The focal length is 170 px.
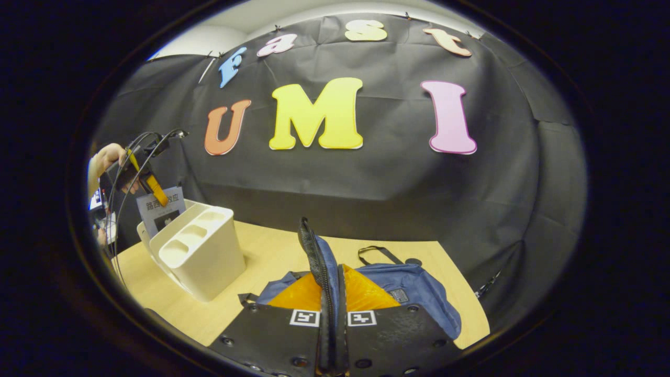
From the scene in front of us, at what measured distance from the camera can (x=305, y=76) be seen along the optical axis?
1.609 ft

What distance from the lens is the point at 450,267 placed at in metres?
0.400

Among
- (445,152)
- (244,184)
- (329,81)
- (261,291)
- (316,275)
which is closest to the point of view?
(316,275)

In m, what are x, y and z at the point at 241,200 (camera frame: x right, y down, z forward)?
(-0.419, 0.038, 0.651)

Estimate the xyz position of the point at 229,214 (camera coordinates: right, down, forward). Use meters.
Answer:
(-0.260, 0.059, 0.343)

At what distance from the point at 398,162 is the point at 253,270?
573mm

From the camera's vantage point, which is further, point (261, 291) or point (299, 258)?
point (299, 258)

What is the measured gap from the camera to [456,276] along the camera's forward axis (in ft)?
1.140

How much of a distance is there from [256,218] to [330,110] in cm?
57.8

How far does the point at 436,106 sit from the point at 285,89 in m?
0.561

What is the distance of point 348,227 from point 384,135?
0.384 metres

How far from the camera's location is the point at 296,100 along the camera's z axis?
520 millimetres

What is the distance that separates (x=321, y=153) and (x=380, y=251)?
0.431 m

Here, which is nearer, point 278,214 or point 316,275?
point 316,275

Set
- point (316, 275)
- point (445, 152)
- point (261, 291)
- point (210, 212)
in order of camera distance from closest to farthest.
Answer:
point (316, 275), point (261, 291), point (210, 212), point (445, 152)

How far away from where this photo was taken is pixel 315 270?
11.6 cm

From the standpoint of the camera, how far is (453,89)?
35.5 cm

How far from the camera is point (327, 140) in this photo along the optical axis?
53.3 cm

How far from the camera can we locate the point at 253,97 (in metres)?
0.554

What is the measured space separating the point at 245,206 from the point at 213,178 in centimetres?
25.3

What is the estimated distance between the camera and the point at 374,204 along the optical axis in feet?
1.783

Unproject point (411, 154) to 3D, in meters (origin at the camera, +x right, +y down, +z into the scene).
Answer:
(0.234, -0.136, 0.471)

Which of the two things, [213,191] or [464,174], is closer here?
[464,174]
